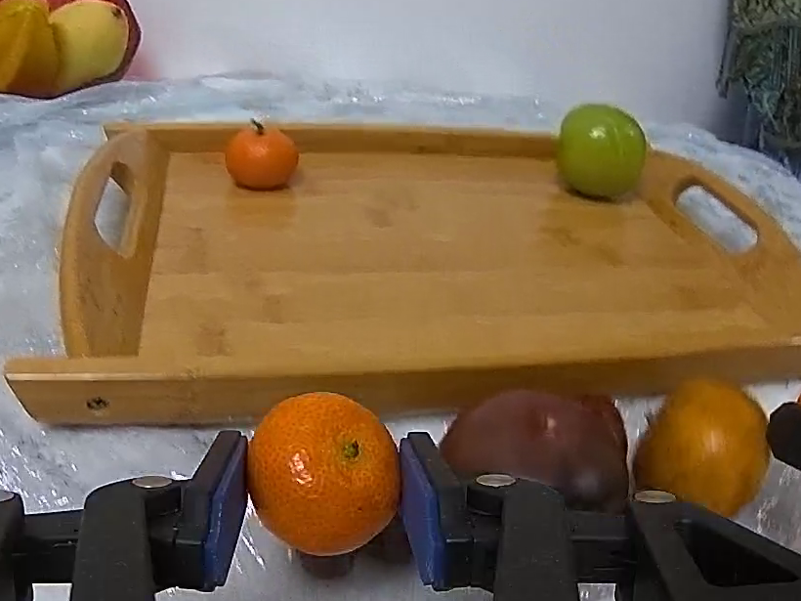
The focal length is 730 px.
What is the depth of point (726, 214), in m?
0.453
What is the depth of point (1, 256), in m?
0.347
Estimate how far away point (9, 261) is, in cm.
34.4
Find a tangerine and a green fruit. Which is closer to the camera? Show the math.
Tangerine: at (318, 461), depth ≈ 13.7 cm
Green fruit: at (601, 152), depth ≈ 41.3 cm
Comparison: 13.7 < 41.3
Answer: tangerine
